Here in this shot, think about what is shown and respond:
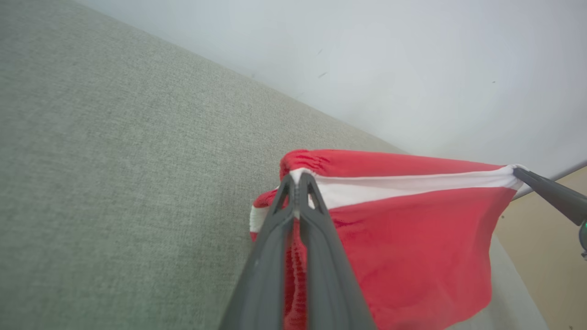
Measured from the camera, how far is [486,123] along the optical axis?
624mm

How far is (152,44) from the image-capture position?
22.2 centimetres

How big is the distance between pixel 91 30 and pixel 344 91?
42.3cm

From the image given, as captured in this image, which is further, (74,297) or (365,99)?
(365,99)

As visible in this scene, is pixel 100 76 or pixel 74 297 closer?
pixel 74 297

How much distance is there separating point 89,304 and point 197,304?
4.6 cm

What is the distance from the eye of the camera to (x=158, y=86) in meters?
0.186

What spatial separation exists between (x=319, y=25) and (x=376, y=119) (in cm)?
27.0

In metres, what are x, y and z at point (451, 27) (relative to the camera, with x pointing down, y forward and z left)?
(-0.286, 0.413, -0.303)

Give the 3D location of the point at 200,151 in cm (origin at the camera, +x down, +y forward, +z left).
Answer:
(-1.8, 16.9, 7.2)

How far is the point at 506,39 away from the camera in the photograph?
1.449 feet

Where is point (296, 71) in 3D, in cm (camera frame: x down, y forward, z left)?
(-20.5, 43.7, -0.3)

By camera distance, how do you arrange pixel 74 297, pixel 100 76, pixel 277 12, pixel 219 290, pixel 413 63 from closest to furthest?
pixel 74 297, pixel 219 290, pixel 100 76, pixel 277 12, pixel 413 63

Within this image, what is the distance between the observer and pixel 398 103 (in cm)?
53.1

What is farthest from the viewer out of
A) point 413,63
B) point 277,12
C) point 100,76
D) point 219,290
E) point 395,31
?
point 413,63

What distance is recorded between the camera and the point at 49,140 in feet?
0.377

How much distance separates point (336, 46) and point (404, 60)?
15.4cm

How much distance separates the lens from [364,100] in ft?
1.676

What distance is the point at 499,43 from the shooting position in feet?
1.468

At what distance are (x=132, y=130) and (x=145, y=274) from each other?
96mm

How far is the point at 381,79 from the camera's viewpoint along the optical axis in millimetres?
476

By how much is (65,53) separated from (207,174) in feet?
0.456

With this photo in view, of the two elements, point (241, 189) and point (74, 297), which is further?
point (241, 189)
